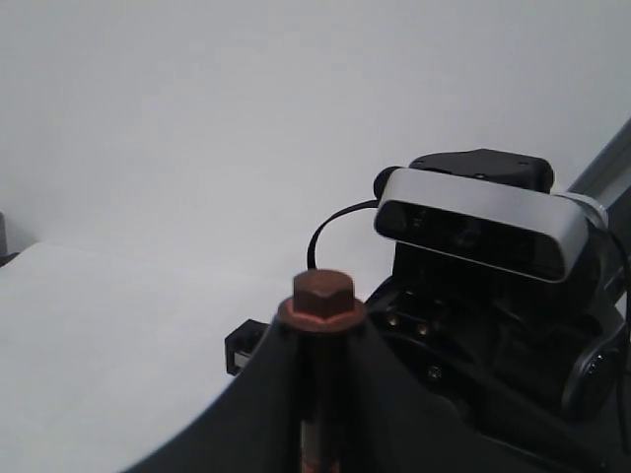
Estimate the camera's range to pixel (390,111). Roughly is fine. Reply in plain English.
Approximately 0.61 m.
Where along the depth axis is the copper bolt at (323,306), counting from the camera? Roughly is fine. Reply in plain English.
It's 0.09 m away.
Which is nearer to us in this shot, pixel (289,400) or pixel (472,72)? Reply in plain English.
Pixel (289,400) is in front.
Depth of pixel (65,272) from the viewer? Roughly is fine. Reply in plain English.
Depth: 0.71 m.
